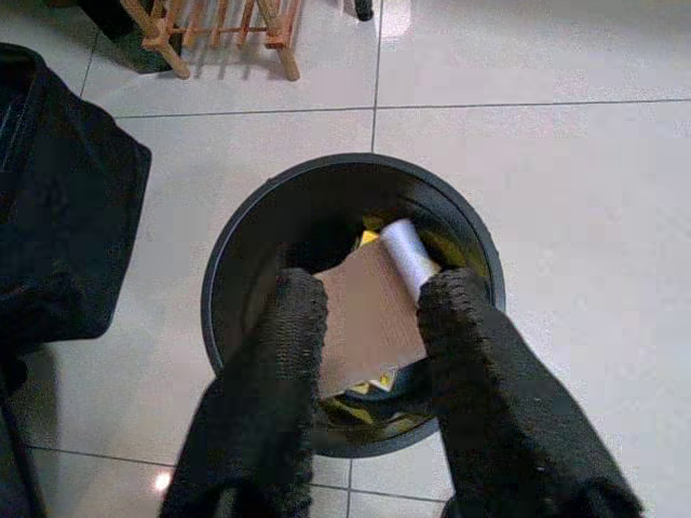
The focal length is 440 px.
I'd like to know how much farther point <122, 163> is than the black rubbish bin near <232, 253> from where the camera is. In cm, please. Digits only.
23.6
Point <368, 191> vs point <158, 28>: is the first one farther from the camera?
no
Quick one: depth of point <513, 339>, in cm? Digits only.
7.4
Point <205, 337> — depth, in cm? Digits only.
34.9
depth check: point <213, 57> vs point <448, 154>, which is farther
point <213, 57>
